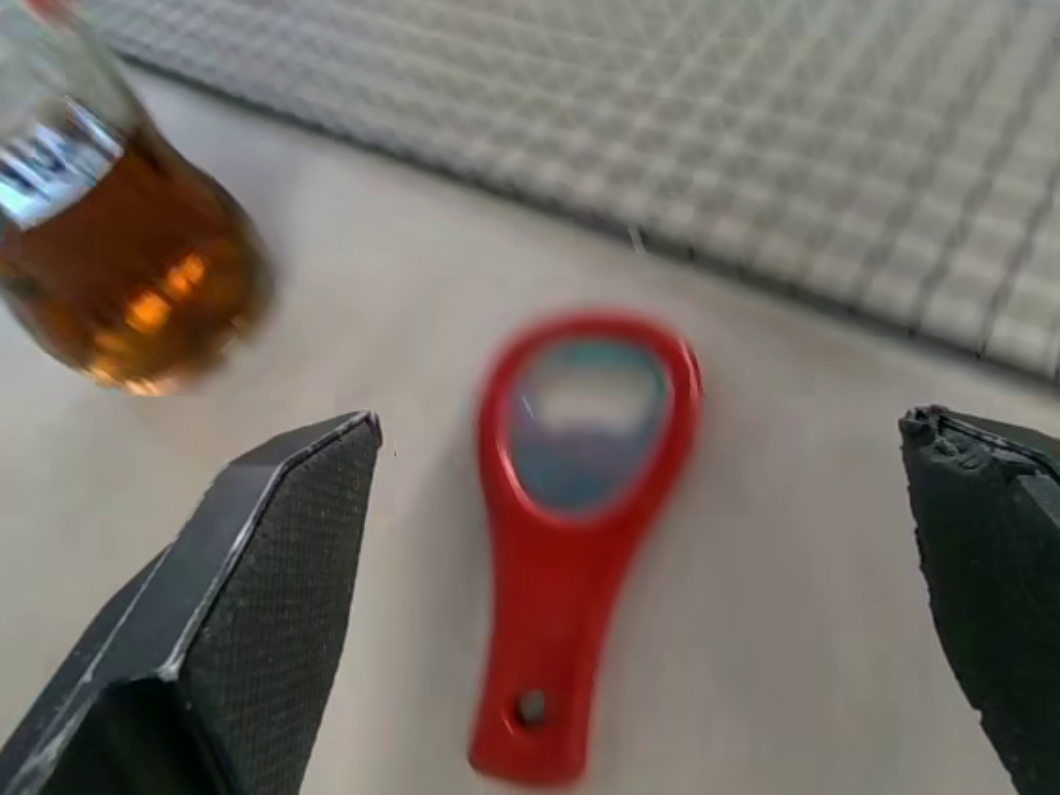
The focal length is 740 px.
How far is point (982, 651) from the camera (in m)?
0.08
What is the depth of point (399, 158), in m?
0.21
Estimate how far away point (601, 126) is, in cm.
19.8
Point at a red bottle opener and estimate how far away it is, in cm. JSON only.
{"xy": [569, 528], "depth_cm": 13.6}
